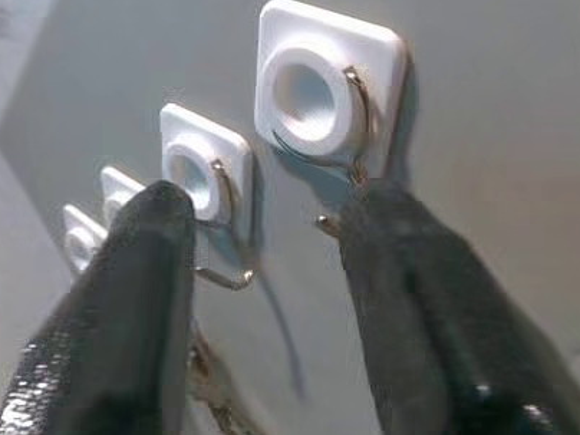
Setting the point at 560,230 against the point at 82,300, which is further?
the point at 560,230

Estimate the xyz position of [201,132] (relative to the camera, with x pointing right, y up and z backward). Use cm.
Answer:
(-2.8, 2.7, -18.3)

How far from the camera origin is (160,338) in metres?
0.07

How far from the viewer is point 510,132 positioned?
120 millimetres

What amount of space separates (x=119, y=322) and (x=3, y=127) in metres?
0.29

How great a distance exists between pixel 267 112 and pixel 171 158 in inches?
2.02

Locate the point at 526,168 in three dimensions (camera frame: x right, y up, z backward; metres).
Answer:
(0.047, 0.010, -0.122)

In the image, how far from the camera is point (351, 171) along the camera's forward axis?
5.99 inches

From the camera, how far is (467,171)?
5.14 inches

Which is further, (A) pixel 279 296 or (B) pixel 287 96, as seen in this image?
(A) pixel 279 296

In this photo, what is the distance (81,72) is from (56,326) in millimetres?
191

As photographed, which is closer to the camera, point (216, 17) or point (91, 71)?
point (216, 17)

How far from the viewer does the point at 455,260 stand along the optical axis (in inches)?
2.97

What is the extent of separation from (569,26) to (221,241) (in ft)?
0.44

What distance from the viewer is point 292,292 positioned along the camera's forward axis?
19.4cm

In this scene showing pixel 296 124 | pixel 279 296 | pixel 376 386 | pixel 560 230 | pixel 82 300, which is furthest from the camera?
pixel 279 296

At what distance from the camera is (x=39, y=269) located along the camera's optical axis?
1.192ft

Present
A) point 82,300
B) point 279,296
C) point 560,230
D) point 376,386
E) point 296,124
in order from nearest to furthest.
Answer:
point 82,300
point 376,386
point 560,230
point 296,124
point 279,296

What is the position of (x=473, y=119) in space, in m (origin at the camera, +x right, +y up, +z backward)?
(0.038, 0.020, -0.124)

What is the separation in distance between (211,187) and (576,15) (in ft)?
0.37

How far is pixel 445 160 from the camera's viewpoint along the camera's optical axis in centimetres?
13.3

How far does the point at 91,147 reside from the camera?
0.819ft

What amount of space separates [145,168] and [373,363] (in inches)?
6.07
